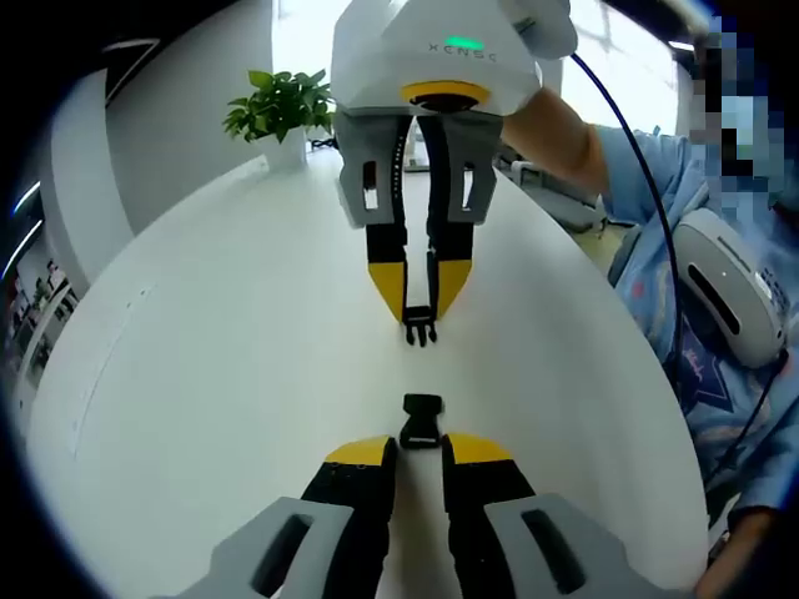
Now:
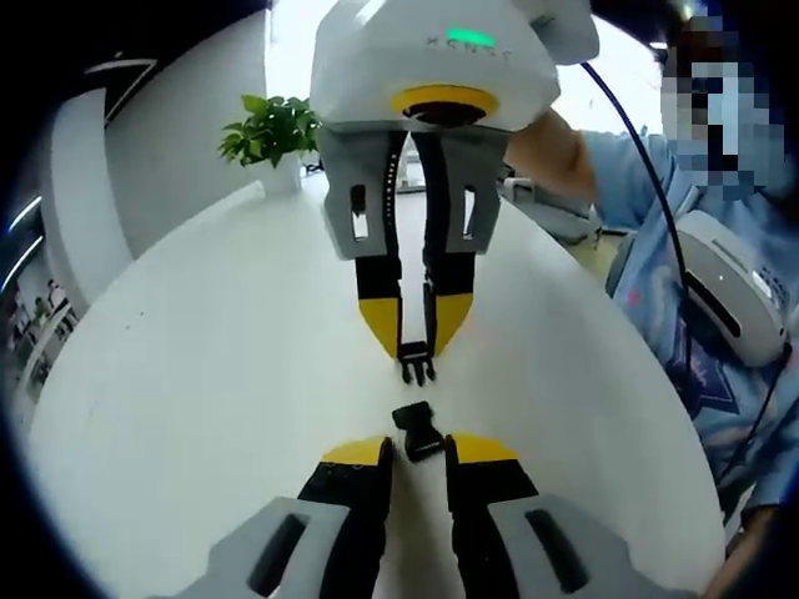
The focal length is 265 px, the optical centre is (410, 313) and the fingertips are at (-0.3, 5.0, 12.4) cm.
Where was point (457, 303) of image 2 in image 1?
[457, 268]
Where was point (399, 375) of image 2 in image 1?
[403, 337]
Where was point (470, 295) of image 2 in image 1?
[469, 261]
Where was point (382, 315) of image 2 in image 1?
[389, 278]
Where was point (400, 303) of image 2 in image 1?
[405, 267]
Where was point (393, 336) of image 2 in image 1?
[399, 299]
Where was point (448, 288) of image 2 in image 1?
[450, 254]
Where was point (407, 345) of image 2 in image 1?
[412, 308]
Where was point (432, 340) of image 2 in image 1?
[435, 303]
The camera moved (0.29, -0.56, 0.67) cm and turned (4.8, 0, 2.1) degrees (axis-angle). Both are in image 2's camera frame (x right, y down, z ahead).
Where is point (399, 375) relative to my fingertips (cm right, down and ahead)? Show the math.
Match in image 1: (403, 337)
Lens distortion: too large to triangulate
Depth ≈ 15.3 cm
Right of the camera = (x - centre x) × depth / focal length = (399 - 410) × 15.3 / 265 = -0.6 cm
Down from the camera = (y - centre y) × depth / focal length = (375 - 313) × 15.3 / 265 = 3.6 cm
From the fingertips = (right, down, depth) - fingertips = (-0.6, 3.6, 15.3) - (-0.3, 5.0, 12.4) = (-0.3, -1.4, 2.9) cm
Between the fingers? no
